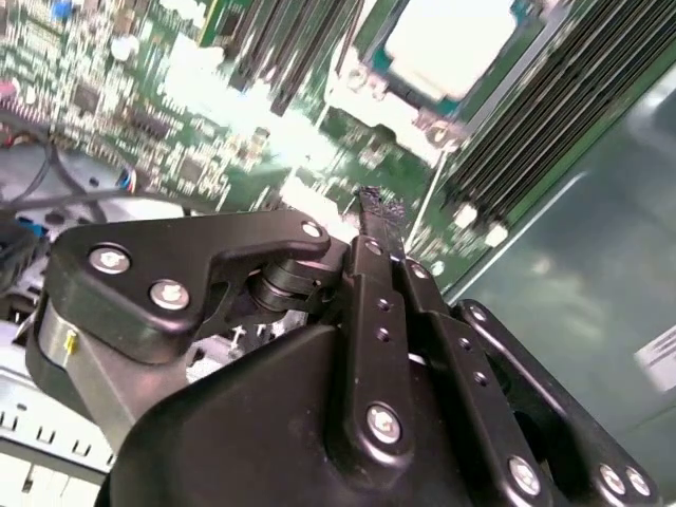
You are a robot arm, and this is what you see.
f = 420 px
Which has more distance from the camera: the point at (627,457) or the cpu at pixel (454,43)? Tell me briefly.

The cpu at pixel (454,43) is deeper.

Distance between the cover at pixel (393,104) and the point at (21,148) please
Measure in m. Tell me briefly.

Just about 0.196 m.

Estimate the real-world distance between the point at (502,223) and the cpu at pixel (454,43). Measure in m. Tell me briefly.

My estimate is 0.090 m.

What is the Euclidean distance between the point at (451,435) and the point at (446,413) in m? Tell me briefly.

Close to 0.005 m.

